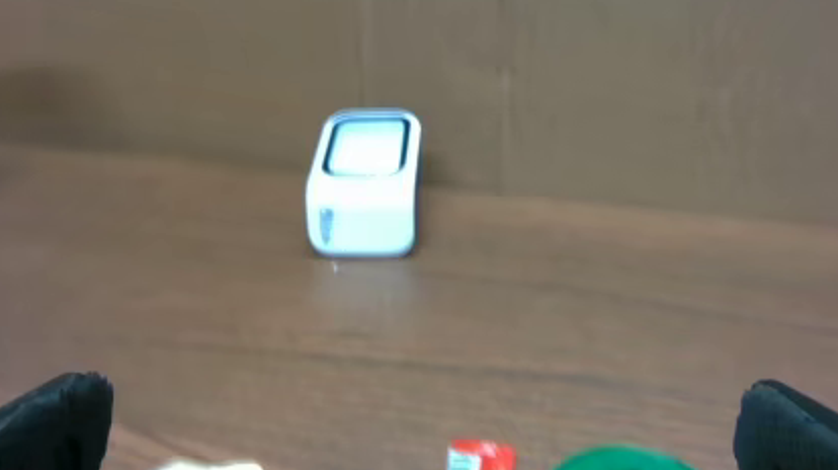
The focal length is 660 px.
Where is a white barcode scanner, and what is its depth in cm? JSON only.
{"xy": [361, 185], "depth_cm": 54.0}
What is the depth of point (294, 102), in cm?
72.2
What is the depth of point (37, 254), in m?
0.582
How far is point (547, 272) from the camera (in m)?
0.519
